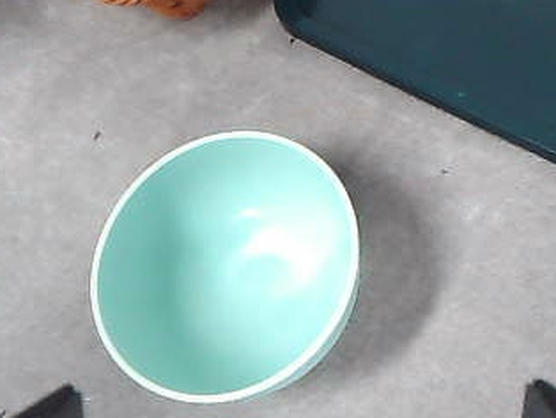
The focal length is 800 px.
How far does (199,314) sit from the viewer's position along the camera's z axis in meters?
0.382

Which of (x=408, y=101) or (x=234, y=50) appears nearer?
(x=408, y=101)

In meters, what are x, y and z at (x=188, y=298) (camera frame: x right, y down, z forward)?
(-0.043, 0.043, 0.385)

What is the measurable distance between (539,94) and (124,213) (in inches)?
7.87

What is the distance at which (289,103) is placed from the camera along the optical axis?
423 millimetres

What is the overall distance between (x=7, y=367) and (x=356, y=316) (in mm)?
183

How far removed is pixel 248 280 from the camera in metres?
0.385

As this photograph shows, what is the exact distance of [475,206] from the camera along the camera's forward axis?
14.42 inches

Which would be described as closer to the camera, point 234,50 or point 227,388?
point 227,388

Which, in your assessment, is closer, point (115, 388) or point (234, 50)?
point (115, 388)

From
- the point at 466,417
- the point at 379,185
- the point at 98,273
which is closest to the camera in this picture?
the point at 466,417

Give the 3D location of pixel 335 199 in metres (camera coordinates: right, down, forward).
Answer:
(0.025, -0.004, 0.340)

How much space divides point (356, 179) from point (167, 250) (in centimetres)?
9.8

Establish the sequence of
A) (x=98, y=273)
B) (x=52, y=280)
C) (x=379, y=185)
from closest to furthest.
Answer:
(x=98, y=273) → (x=379, y=185) → (x=52, y=280)

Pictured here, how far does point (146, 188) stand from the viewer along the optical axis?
36.1cm

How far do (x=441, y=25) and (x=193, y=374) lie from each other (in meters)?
0.213

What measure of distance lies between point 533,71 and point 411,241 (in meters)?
0.101

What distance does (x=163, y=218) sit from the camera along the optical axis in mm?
373

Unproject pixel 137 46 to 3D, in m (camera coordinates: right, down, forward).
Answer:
(-0.082, -0.095, 0.472)

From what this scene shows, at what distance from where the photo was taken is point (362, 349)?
35.7 centimetres

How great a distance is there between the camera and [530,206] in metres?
0.358

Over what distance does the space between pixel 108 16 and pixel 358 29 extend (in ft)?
0.526

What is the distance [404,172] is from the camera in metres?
0.385
